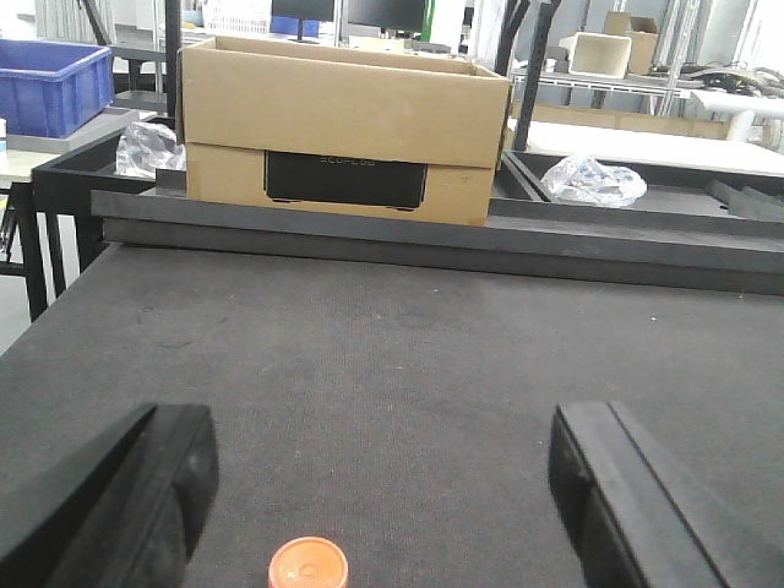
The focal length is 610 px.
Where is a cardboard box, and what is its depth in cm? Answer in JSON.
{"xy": [344, 129], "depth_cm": 86.9}
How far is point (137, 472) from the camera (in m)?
0.089
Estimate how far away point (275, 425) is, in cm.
57.5
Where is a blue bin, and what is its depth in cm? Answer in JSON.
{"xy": [49, 86], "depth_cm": 134.9}
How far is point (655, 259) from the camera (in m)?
0.963
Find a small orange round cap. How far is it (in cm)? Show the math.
Position in the image: (309, 565)
Endpoints: (270, 562), (347, 562)
Apparent span = 347 - 270 = 77 px
Actual span ≈ 4.5 cm
Distance = focal length * actual span / apparent span = 610 * 4.5 / 77 = 35.6 cm
